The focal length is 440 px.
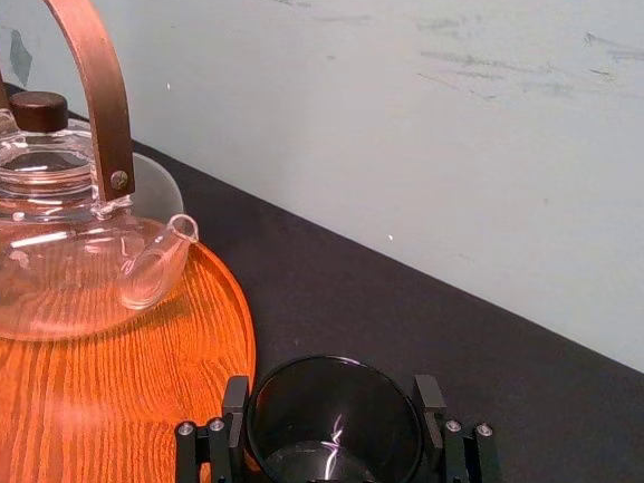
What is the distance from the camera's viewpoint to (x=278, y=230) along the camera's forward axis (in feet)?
1.332

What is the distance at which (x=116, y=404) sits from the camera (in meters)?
0.220

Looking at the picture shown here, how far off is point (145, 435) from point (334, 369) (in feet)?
0.330

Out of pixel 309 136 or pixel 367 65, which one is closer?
pixel 367 65

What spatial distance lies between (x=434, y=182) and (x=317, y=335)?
15.3 cm

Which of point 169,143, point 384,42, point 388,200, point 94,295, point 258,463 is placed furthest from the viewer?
point 169,143

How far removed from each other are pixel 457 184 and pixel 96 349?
0.890ft

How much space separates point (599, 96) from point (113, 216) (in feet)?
0.955

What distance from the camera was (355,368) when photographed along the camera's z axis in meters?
0.187

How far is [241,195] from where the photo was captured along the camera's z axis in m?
0.462

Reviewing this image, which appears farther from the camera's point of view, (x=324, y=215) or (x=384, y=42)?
(x=324, y=215)

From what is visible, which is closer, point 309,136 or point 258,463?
point 258,463

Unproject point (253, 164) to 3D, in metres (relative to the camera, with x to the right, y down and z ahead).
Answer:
(-0.070, -0.079, 0.454)

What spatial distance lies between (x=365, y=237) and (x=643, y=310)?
0.213m

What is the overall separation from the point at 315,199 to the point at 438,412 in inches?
11.27

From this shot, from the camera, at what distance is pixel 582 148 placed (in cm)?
28.2

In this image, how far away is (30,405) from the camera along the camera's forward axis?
0.212 m

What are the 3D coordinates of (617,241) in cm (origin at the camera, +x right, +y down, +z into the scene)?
(19.3, 0.0, 28.8)

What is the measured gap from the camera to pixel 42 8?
1.936ft

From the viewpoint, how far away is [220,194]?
1.504 feet

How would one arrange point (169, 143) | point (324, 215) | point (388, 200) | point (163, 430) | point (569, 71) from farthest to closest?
point (169, 143)
point (324, 215)
point (388, 200)
point (569, 71)
point (163, 430)

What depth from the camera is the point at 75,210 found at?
229 millimetres

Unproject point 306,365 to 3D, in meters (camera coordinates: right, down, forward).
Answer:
(-0.007, 0.053, 0.185)
